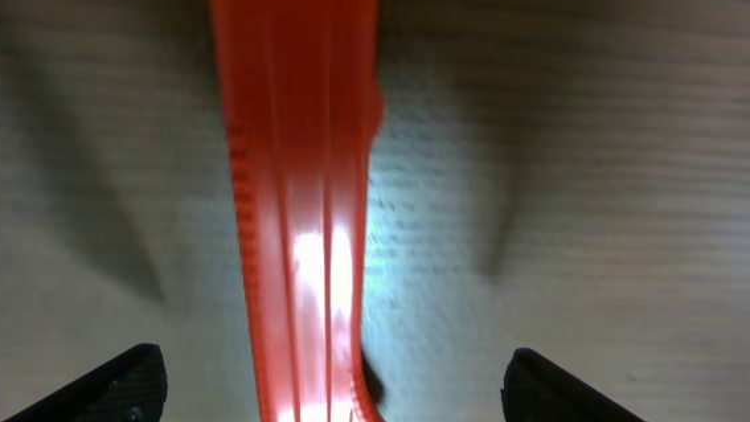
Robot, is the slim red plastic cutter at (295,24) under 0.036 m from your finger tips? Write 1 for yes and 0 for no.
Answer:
0
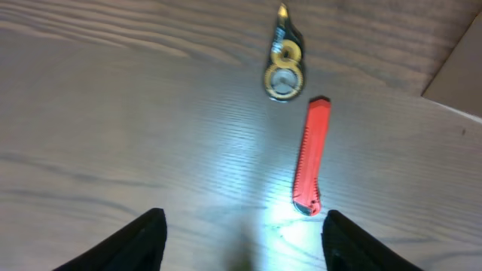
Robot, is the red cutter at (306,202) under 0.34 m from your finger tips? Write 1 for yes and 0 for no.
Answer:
1
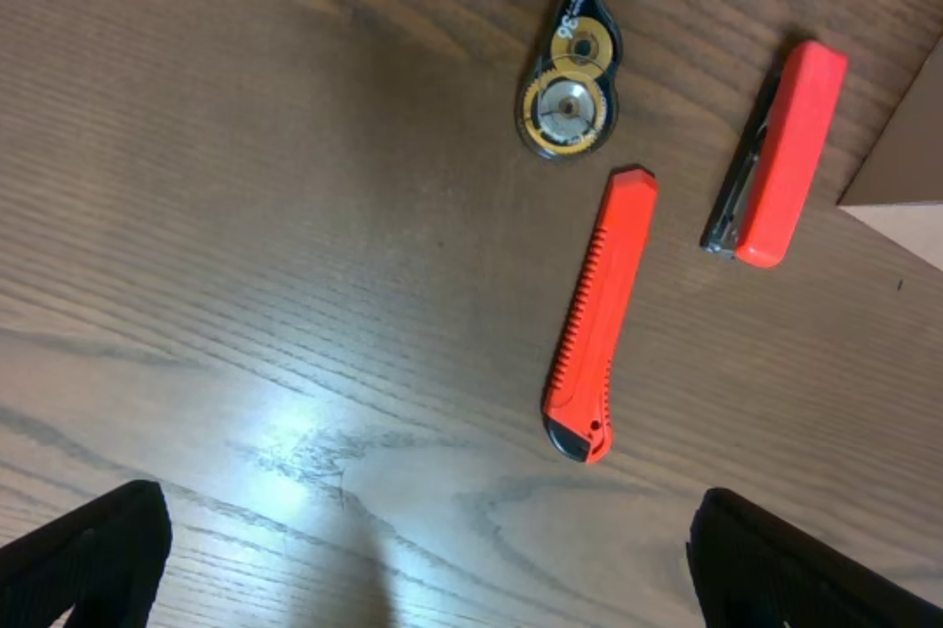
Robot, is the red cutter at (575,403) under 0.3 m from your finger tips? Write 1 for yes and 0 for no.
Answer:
1
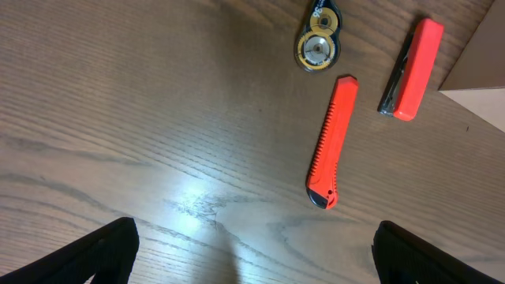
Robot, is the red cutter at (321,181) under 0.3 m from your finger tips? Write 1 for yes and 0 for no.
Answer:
1
